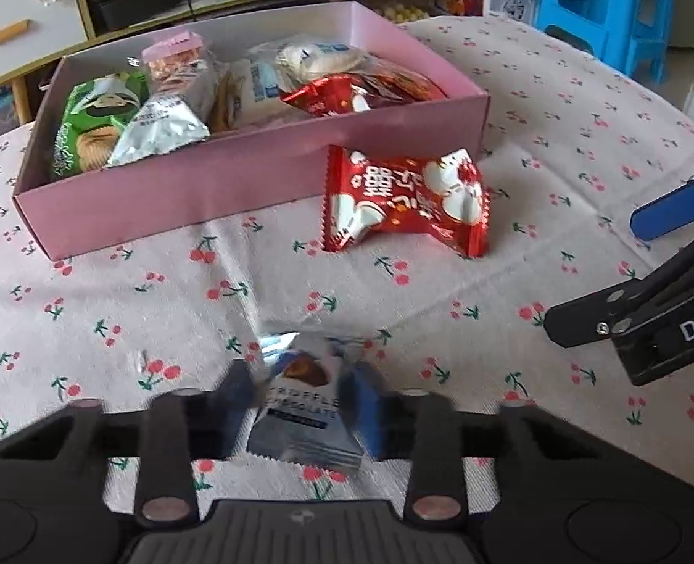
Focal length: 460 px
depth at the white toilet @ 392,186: Can't see any white toilet
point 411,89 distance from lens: 0.239 meters
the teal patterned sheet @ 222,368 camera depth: Not found
